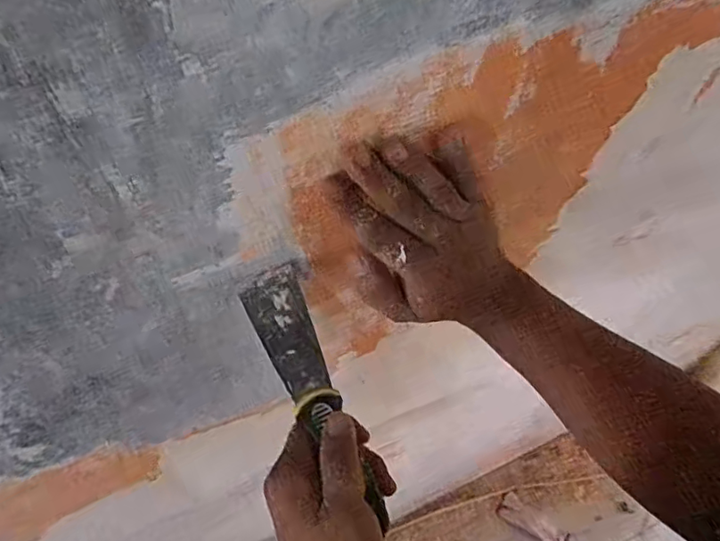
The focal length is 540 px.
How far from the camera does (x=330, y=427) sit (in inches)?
13.75

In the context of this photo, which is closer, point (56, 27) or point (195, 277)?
point (56, 27)

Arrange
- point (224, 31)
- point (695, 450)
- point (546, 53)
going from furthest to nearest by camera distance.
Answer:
point (695, 450) > point (546, 53) > point (224, 31)

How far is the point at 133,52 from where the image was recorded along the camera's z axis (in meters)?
0.198

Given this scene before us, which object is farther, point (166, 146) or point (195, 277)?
point (195, 277)

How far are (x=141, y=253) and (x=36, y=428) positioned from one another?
183 mm

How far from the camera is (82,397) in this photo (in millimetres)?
368

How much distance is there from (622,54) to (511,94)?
0.077 m

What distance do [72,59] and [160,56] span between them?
0.100ft

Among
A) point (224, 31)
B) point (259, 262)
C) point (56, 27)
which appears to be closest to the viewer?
point (56, 27)

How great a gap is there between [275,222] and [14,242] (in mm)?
128

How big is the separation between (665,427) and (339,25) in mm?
343

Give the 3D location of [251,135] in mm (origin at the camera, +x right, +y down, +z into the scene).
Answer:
(-51, -64, 253)

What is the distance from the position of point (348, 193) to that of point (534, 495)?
1.277m

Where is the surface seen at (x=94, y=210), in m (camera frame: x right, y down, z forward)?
(-0.122, -0.028, 0.247)

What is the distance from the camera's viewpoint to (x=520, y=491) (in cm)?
135.5

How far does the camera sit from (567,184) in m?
0.421

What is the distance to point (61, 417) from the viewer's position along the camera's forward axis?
377 millimetres

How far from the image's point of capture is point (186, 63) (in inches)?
8.29

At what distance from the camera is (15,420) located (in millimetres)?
352

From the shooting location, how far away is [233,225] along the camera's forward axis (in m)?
0.294

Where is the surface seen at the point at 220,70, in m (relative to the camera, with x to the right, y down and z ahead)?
(-0.057, -0.082, 0.219)

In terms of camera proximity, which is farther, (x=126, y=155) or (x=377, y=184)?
(x=377, y=184)
